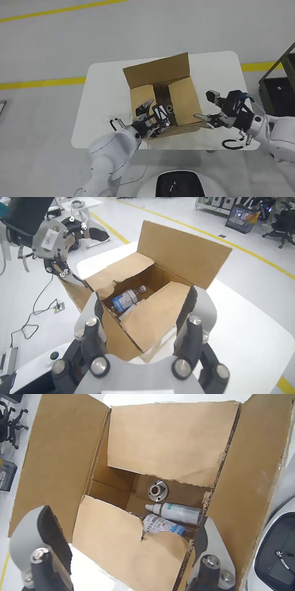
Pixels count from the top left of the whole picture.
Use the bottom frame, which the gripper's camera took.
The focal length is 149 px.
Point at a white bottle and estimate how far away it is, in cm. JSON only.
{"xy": [180, 511], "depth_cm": 31.7}
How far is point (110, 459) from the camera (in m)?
0.314
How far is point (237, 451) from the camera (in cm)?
15.9
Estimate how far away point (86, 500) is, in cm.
30.4
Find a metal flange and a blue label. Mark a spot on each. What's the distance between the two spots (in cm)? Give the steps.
Metal flange: at (157, 492), depth ≈ 37.6 cm
Blue label: at (161, 526), depth ≈ 31.4 cm
Gap in the image plane ≈ 8.0 cm
Depth gap = 37.6 - 31.4 = 6.2 cm
Straight-line distance = √(gap in the image plane² + depth gap²) = √(8.0² + 6.2²) = 10.1 cm
